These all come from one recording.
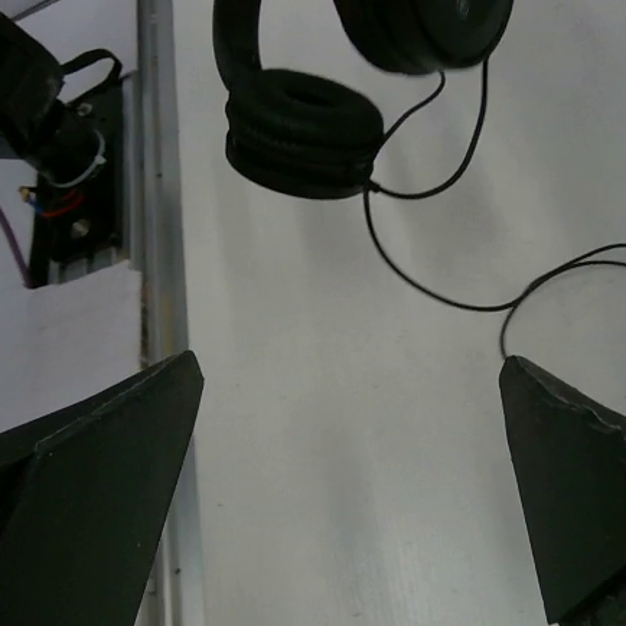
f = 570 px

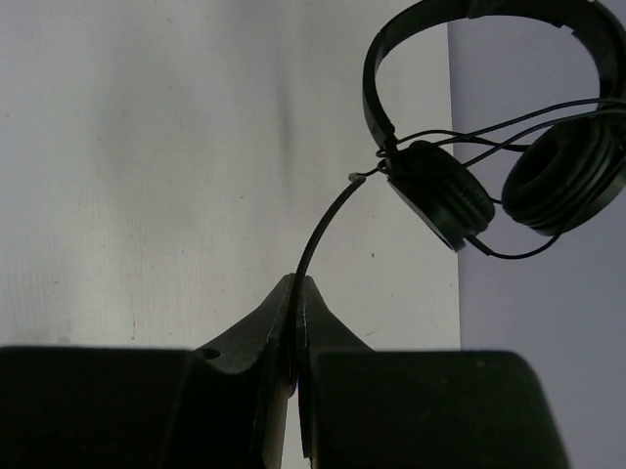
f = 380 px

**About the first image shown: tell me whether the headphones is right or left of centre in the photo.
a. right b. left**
a.

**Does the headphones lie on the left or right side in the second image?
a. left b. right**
b.

